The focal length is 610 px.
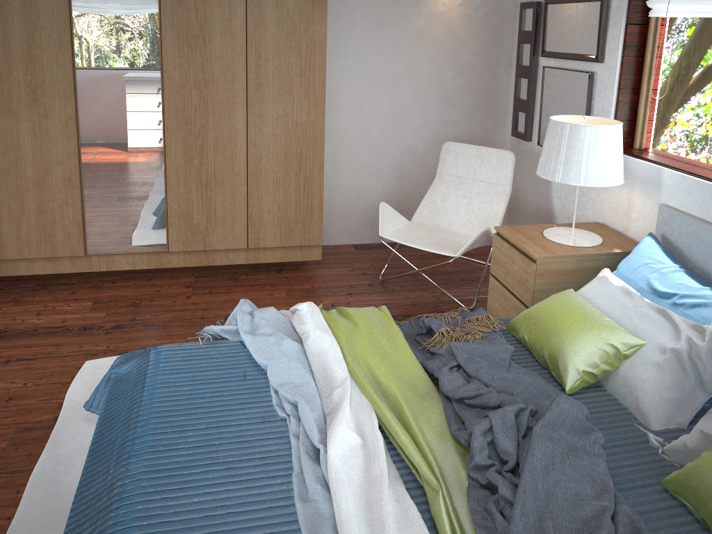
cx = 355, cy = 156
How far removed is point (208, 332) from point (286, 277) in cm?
131

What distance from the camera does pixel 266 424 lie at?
185 centimetres

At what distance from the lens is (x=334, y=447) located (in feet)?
5.36

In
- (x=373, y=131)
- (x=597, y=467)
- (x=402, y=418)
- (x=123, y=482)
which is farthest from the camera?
(x=373, y=131)

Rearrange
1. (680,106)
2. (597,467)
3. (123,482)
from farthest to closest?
(680,106) > (123,482) > (597,467)

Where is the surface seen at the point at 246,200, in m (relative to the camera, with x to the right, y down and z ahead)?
(-0.62, 0.25, 3.46)

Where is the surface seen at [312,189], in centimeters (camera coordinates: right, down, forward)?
(-25, 19, 353)

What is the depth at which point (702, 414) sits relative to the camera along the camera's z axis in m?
1.97

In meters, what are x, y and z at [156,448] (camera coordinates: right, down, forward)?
(-0.57, 0.83, 1.73)

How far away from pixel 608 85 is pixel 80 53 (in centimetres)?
276

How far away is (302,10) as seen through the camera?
3.30 m

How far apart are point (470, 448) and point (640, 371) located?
793 mm

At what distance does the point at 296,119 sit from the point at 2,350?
1.81 meters

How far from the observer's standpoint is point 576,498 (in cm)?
141

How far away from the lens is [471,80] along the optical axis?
4.23 m

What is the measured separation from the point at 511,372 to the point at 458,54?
2.67 m

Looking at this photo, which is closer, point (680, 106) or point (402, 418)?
point (402, 418)

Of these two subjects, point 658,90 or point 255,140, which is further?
point 255,140

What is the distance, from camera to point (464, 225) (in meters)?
3.74

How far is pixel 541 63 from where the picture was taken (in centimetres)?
388

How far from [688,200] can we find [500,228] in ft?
2.82

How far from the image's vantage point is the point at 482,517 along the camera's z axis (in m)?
1.40

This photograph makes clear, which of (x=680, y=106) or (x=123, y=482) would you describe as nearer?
(x=123, y=482)
